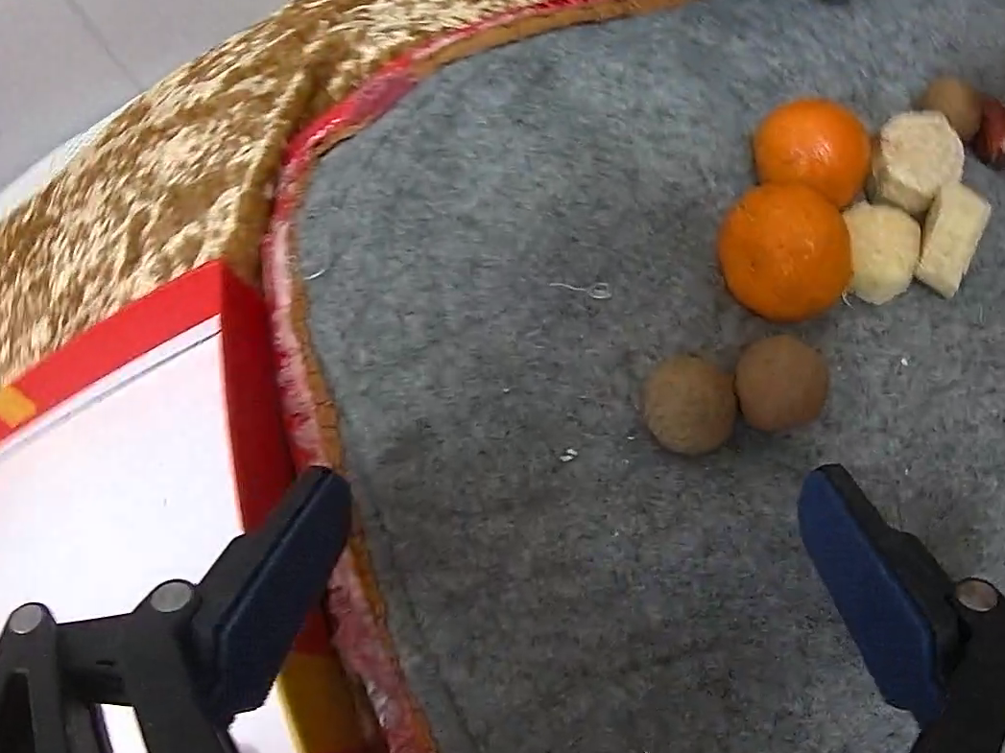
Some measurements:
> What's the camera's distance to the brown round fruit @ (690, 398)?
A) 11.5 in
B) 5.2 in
B
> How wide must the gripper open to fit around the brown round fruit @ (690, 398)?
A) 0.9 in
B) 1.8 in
A
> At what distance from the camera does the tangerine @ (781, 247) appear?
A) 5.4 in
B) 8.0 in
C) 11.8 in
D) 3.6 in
A
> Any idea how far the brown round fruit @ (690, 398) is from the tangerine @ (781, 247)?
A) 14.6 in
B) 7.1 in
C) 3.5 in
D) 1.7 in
D
